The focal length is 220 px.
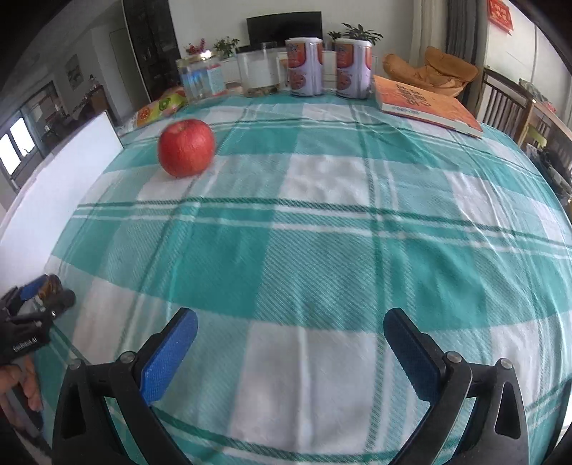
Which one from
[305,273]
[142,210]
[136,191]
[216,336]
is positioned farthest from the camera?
[136,191]

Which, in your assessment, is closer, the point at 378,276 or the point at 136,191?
the point at 378,276

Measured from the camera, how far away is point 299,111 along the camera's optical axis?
29.5cm

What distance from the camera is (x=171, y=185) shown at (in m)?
0.214

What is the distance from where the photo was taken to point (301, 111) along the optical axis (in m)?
0.295

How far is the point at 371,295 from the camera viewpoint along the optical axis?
0.129 meters

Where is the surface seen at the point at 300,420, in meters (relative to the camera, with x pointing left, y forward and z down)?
(-0.006, 0.090, 0.093)

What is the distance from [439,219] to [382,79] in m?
0.352

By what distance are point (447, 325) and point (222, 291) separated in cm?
15.2

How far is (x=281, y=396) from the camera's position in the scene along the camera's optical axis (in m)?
0.100

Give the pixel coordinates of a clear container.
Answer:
[261, 73]

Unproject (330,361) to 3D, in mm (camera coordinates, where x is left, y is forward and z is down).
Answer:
(-23, 109, 64)

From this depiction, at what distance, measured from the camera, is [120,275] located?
0.152 m

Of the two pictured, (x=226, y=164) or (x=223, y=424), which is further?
(x=226, y=164)

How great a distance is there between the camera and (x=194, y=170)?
208 millimetres

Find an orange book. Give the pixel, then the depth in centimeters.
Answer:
(427,104), 26.6 centimeters

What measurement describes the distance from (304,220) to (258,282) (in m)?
0.059

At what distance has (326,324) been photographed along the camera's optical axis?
122 mm

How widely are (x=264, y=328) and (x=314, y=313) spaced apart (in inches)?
1.22
